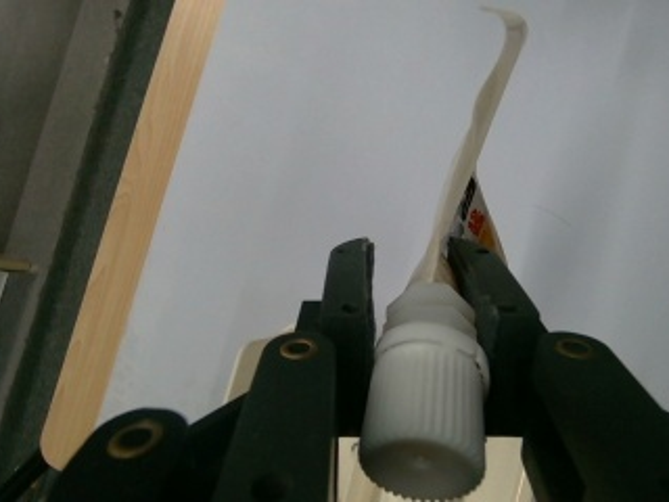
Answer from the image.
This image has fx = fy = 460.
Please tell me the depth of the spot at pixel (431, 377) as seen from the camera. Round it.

The spot at pixel (431, 377) sits 7 centimetres from the camera.

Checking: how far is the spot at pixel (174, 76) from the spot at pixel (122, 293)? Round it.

The vector from the spot at pixel (174, 76) to the spot at pixel (122, 293) has a length of 24 centimetres.

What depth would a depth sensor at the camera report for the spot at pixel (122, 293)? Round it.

The image puts the spot at pixel (122, 293) at a depth of 49 centimetres.

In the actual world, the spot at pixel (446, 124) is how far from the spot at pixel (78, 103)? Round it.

distance from the spot at pixel (446, 124) to the spot at pixel (78, 103) is roughly 145 centimetres

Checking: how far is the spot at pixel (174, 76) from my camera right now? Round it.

The spot at pixel (174, 76) sits 51 centimetres from the camera.

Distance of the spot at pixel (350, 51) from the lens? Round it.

Judging by eye, the spot at pixel (350, 51) is 41 centimetres from the camera.

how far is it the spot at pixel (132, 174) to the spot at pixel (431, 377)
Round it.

The distance of the spot at pixel (132, 174) from the spot at pixel (431, 377) is about 51 centimetres.

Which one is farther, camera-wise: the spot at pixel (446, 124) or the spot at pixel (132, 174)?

Of the spot at pixel (446, 124) and the spot at pixel (132, 174), the more distant from the viewpoint is the spot at pixel (132, 174).

